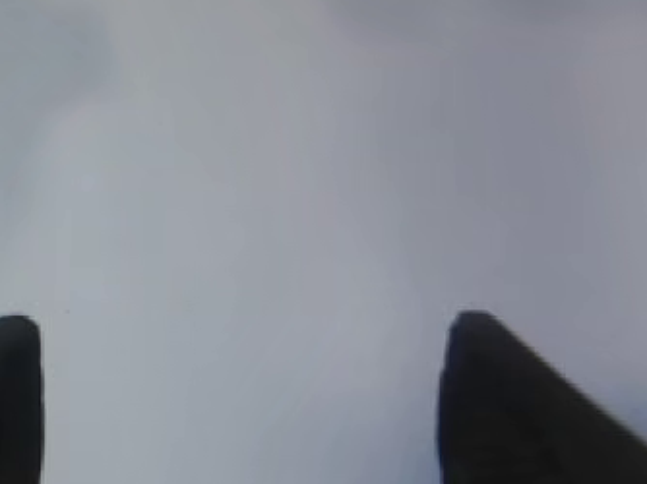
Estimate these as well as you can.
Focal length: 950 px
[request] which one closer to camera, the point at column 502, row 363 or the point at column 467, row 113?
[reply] point at column 502, row 363
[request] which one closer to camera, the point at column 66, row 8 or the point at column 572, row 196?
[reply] point at column 66, row 8
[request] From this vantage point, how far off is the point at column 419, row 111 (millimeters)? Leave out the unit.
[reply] 280
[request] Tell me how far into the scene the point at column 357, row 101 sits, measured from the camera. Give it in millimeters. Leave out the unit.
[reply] 275
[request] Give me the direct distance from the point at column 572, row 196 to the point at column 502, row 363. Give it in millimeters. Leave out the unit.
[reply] 199
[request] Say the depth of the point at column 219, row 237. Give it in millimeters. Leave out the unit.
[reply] 271
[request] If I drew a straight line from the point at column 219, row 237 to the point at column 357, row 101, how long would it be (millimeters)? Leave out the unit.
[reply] 56
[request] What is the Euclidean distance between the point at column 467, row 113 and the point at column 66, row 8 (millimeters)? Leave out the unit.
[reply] 120
